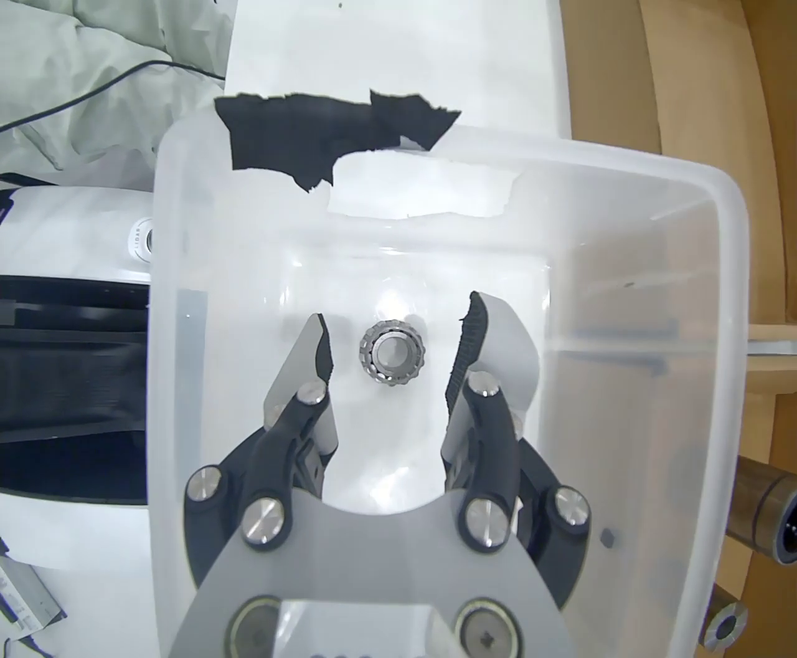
width across the toothed metal bearing: 3.7 cm
the toothed metal bearing depth value: 17.4 cm
